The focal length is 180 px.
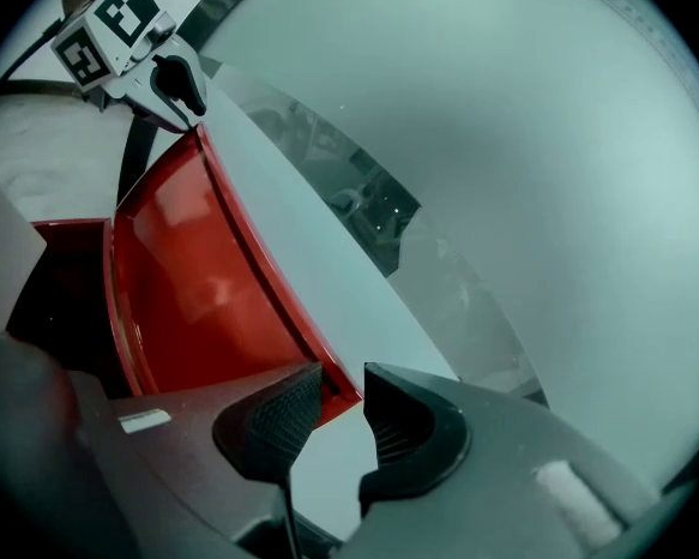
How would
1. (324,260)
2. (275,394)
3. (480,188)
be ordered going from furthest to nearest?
(324,260)
(480,188)
(275,394)

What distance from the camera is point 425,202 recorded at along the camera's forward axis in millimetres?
104

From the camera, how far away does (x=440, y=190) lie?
9.7cm

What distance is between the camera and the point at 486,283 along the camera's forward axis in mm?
96

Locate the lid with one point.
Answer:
(191,286)

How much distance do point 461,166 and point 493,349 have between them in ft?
0.381

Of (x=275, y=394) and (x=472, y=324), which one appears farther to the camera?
(x=472, y=324)

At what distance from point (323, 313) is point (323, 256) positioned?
42mm

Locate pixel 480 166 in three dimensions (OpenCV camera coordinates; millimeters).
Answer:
(78, -66, 83)

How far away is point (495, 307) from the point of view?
0.094 m

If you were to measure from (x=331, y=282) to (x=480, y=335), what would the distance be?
10.5 centimetres

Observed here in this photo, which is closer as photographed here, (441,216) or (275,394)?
(275,394)

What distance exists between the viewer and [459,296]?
0.341 feet

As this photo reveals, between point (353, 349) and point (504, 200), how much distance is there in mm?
136

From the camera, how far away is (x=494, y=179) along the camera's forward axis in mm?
81

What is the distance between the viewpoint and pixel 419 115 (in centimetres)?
9.0

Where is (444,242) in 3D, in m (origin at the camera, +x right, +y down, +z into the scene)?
(0.059, -0.023, 0.105)

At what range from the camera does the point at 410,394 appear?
0.199 ft
